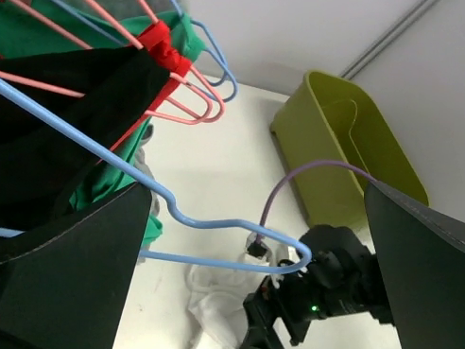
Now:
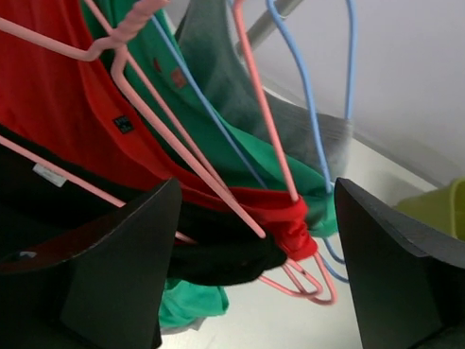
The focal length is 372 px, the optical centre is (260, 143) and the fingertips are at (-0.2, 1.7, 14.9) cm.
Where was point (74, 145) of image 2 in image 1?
out of view
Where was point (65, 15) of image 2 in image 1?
out of view
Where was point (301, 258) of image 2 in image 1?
[182, 72]
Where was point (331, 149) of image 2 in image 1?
out of view
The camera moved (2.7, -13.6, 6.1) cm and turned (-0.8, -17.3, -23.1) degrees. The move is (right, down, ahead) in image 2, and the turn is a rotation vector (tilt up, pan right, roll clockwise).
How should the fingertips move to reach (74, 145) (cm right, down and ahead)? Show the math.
Match in image 1: out of view, so can't triangulate
Depth by eye ≈ 31.9 cm
Right of the camera ≈ -16.1 cm
Down from the camera ≈ 0.1 cm
Offset = (right, down, depth) − fingertips = (-16.1, 0.1, 31.9) − (-0.2, 1.7, 14.9) = (-15.9, -1.6, 17.0) cm
Would closing now pinch that exact spot? no
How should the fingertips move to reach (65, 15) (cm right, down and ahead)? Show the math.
Match in image 1: out of view, so can't triangulate
Depth by eye ≈ 26.4 cm
Right of the camera ≈ -14.0 cm
Down from the camera ≈ -9.2 cm
Offset = (right, down, depth) − fingertips = (-14.0, -9.2, 26.4) − (-0.2, 1.7, 14.9) = (-13.8, -10.9, 11.5) cm
Would closing now pinch that exact spot? no
